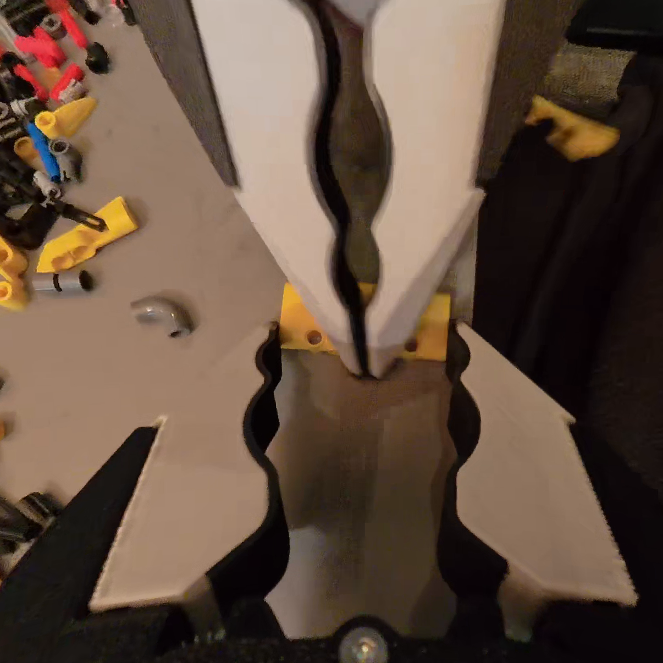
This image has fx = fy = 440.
farther from camera: the surface at x=270, y=325 or the surface at x=476, y=497?
The surface at x=270, y=325

Give me the range from the camera to the beige worktop near x=159, y=357.
6.3 in

The surface at x=20, y=82 is how far from the camera?
7.4 in

what depth is the surface at x=554, y=171 at
11.7 in

Find the depth of the surface at x=385, y=266.
4.5 in

Quick one: how much further out is the surface at x=282, y=278 than the surface at x=436, y=184?
2.4 in

distance from the surface at x=436, y=184 to the beige worktop near x=159, y=357?
4.3 in

